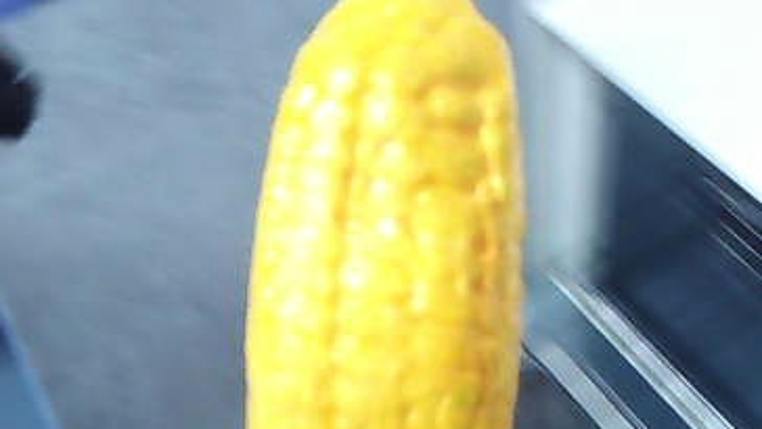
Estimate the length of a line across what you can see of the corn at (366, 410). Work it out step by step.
Actual span ~ 3.0 cm
Edge pixels: (248, 404), (511, 418)
Span in the image = sqrt((511 - 248)**2 + (418 - 404)**2) = 263 px
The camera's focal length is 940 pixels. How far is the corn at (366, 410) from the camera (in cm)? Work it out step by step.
Depth = focal length * actual span / span in the image = 940 * 3.0 / 263 = 10.7 cm
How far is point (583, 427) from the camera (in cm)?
48.1
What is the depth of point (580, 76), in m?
0.353
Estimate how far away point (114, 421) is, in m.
0.523
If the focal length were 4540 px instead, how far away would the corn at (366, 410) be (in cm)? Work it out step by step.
Depth = focal length * actual span / span in the image = 4540 * 3.0 / 263 = 51.8 cm
